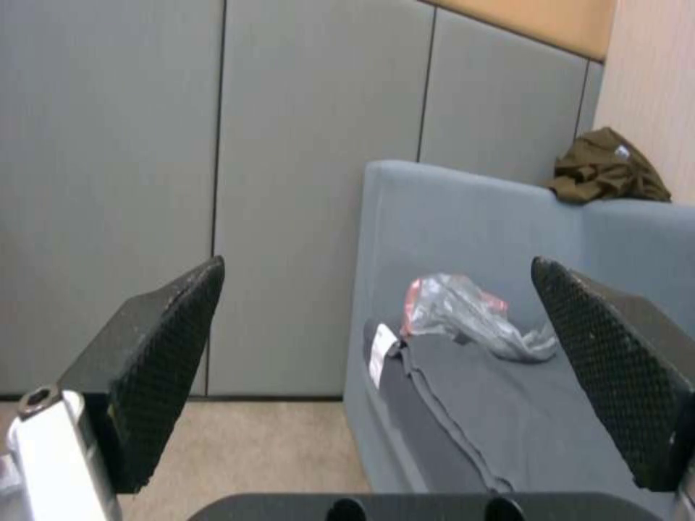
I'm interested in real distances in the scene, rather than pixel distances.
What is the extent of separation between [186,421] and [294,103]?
0.695 metres

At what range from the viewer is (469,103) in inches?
41.40

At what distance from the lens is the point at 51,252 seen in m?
0.887

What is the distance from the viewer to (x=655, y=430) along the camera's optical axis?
74 millimetres

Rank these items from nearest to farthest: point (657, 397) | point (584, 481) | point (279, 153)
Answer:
point (657, 397) < point (584, 481) < point (279, 153)

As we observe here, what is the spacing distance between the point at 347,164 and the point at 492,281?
1.552ft

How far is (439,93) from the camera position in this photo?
3.371ft

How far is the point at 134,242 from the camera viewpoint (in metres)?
0.923

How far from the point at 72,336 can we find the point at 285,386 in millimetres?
579

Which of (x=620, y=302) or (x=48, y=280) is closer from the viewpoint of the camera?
(x=620, y=302)

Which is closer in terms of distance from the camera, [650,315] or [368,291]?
[650,315]

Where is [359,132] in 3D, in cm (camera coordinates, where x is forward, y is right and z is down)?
(99.8, 3.8, -27.1)

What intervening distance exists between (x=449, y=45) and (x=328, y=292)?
25.38 inches

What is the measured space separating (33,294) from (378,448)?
0.911 metres

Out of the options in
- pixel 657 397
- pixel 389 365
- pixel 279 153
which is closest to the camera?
pixel 657 397

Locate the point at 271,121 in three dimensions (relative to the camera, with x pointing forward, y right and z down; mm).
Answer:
(941, -200, -277)

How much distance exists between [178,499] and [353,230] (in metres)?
0.654

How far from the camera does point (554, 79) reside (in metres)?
1.097

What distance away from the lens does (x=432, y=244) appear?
0.934 metres

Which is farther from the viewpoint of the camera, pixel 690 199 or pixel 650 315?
pixel 690 199

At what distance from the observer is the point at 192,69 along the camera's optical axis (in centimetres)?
87.9

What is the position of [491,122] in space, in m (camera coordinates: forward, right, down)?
(1.078, 0.447, -0.318)

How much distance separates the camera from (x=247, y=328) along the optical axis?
1030 mm
